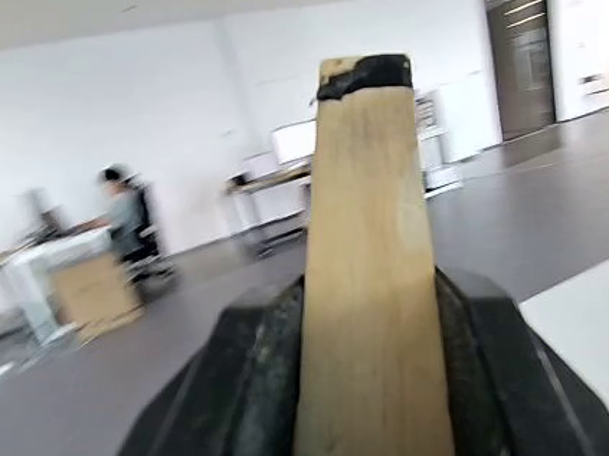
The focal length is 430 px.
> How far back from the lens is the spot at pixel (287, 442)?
Approximately 71 mm
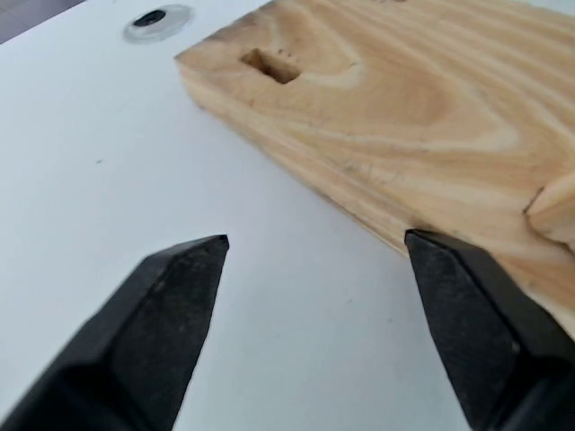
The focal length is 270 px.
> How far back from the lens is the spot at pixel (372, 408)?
Approximately 87 mm
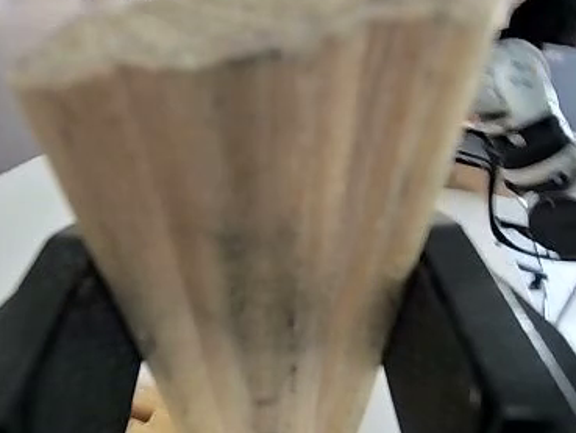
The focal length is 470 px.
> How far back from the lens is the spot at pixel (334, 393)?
Approximately 83 mm
